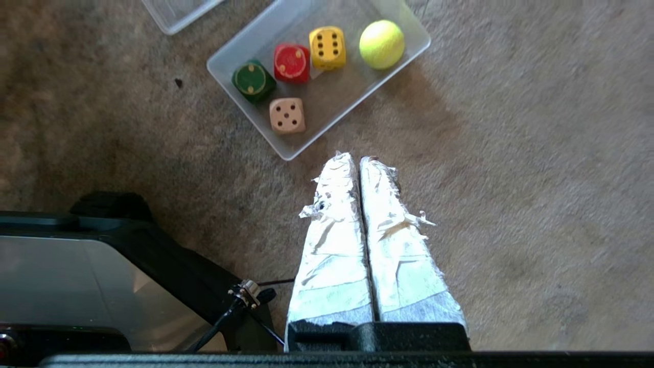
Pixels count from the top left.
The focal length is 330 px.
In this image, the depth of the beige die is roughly 0.494 m.
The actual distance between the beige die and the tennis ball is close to 0.172 m.
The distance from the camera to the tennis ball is 0.467 m.
